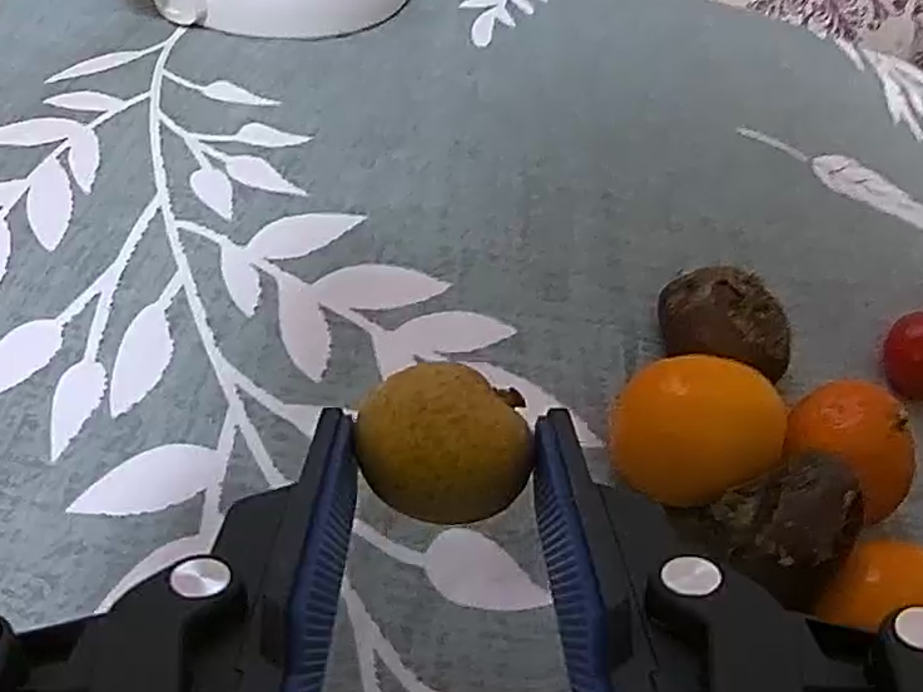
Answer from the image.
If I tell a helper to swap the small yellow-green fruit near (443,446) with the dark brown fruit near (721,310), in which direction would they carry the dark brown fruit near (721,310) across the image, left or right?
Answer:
left
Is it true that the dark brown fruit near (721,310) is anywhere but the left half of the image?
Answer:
yes
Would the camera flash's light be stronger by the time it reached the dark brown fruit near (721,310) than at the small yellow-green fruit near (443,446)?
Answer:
no
